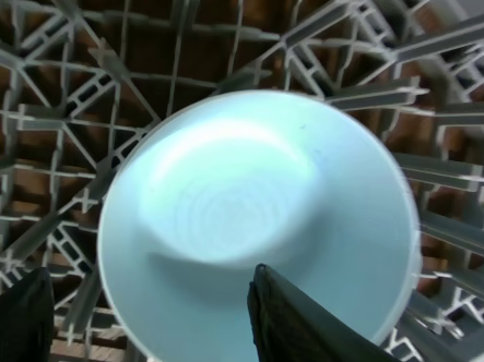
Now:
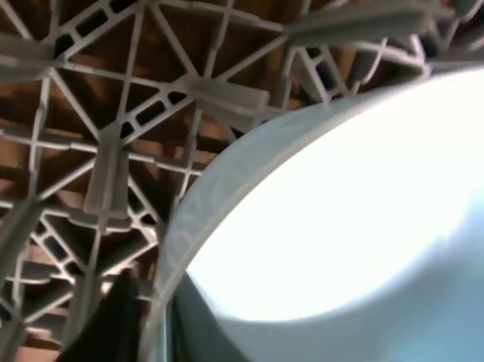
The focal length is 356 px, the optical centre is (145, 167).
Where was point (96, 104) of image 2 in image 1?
[94, 145]
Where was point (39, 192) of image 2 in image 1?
[58, 209]
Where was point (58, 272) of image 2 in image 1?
[73, 269]
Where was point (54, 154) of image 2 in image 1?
[68, 183]
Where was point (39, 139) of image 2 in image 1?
[57, 170]
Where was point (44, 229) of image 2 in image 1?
[62, 236]
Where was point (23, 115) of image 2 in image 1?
[46, 156]
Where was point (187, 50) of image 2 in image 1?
[152, 106]
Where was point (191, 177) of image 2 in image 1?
hidden
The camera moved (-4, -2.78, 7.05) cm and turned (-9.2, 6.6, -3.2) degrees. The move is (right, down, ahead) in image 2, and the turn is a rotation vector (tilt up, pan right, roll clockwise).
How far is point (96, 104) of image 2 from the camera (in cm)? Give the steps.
Same point in image 1: (94, 145)
Lens distortion: small
Corrected for the turn = (94, 145) rotated by (9.2, -6.6, 3.2) degrees = (52, 81)
Disparity in x = 52 - 96 = -44 px
Pixels from centre = 52 - 145 = -93 px
Depth = (focal length × move right - pixels from centre × move ahead) / disparity = (356 × (-4) - (-93) × 7.05) / (-44) = (-1424 - (-655.65)) / (-44) = -768.35 / (-44) = 17.5 cm
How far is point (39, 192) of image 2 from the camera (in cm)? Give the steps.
Same point in image 1: (58, 209)
Lens distortion: small
Corrected for the turn = (58, 209) rotated by (9.2, -6.6, 3.2) degrees = (13, 146)
Disparity in y = 146 - 192 = -46 px
Pixels from centre = 146 - 167 = -21 px
Depth = (focal length × move down - pixels from centre × move ahead) / disparity = (356 × (-2.78) - (-21) × 7.05) / (-46) = (-989.68 - (-148.05)) / (-46) = -841.63 / (-46) = 18.3 cm
